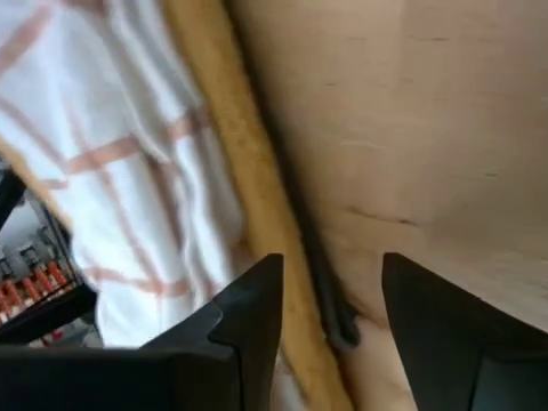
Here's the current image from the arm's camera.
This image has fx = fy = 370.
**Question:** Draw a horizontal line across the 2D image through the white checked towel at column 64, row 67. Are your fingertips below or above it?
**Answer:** below

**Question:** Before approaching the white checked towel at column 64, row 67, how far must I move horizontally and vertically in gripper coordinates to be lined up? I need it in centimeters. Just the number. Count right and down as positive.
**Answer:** (-9.6, -5.6)

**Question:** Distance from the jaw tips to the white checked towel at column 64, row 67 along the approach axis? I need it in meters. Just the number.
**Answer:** 0.045

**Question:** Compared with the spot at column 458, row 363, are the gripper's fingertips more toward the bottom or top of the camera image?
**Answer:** top

